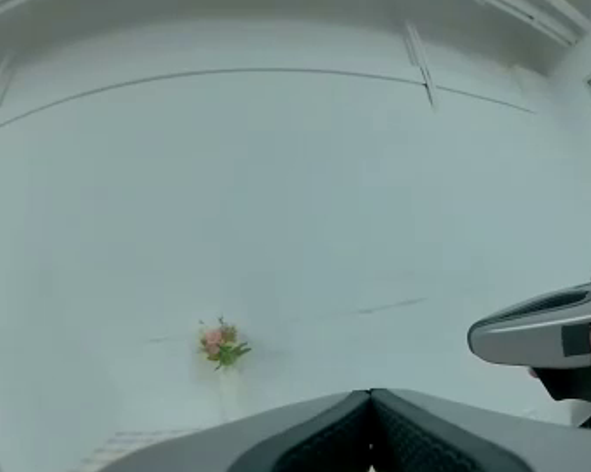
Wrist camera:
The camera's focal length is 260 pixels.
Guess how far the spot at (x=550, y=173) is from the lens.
114.5 cm.
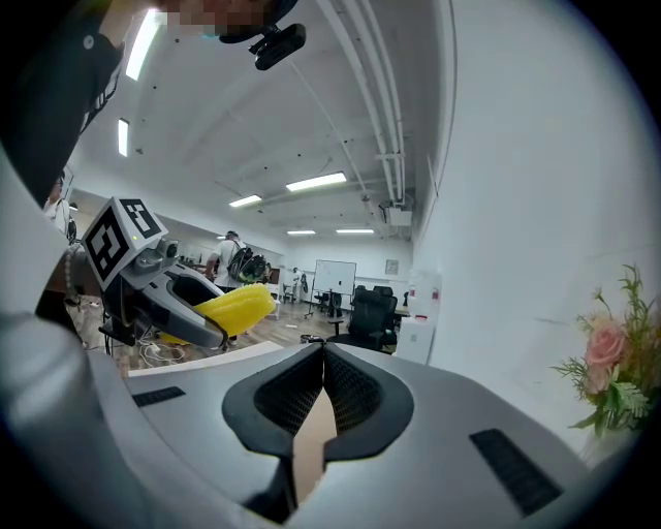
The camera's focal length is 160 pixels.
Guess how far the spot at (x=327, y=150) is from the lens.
258.8 cm.
